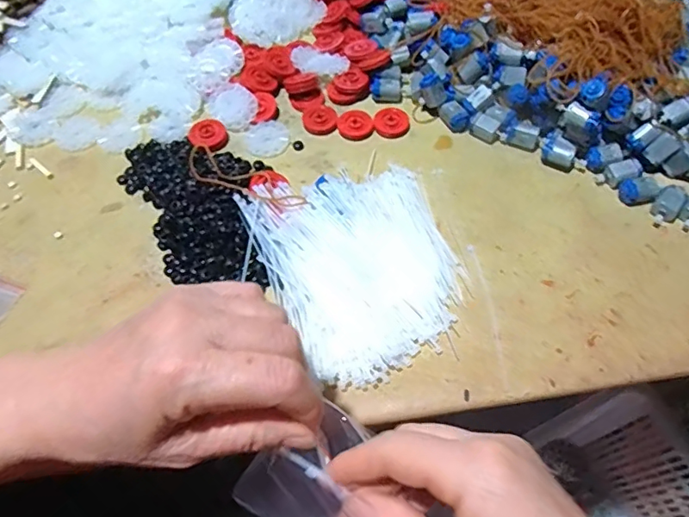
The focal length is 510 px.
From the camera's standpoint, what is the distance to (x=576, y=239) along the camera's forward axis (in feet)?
1.299

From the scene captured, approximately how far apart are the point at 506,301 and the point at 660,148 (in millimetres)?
189

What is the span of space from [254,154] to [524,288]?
257mm

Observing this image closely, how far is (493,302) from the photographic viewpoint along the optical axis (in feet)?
1.227

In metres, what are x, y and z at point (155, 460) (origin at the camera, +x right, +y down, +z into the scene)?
(-0.082, 0.088, 0.226)

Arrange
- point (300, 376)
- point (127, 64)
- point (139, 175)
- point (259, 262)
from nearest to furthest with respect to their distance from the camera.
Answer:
point (300, 376) < point (259, 262) < point (139, 175) < point (127, 64)

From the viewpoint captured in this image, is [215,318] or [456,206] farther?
[456,206]

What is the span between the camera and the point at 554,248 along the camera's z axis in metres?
0.393

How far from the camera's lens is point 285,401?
0.216 metres

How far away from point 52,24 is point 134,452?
1.593ft

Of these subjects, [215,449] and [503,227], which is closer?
[215,449]

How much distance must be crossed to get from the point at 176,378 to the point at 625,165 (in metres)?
0.384

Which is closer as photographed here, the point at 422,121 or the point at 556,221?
the point at 556,221

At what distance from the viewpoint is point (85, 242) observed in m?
0.422

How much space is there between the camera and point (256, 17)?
54.0 centimetres

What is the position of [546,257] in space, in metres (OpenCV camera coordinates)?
(0.158, -0.001, 0.391)

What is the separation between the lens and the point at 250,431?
22.9 cm

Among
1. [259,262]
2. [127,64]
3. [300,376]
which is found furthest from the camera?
[127,64]

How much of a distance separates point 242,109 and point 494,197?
24.2cm

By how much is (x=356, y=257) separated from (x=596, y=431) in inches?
27.66

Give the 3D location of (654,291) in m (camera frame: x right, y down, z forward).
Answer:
(0.229, 0.024, 0.367)

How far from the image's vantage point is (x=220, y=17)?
0.531 m

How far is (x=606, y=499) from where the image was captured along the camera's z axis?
0.898 metres
